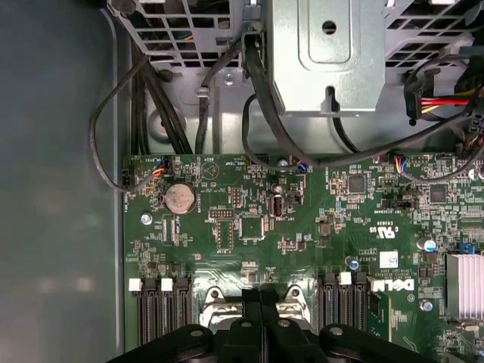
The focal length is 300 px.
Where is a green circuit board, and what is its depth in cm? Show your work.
Location: (229, 224)
Edge pixels: (124, 249), (445, 260)
Apparent size = √((445 − 124)² + (260 − 249)²) = 321 px
Physical size ≈ 22.6 cm
Distance = focal length × physical size ÷ apparent size = 300 × 22.6 ÷ 321 = 21.1 cm
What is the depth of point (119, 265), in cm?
20.3
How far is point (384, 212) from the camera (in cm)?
20.9
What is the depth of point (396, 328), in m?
0.209
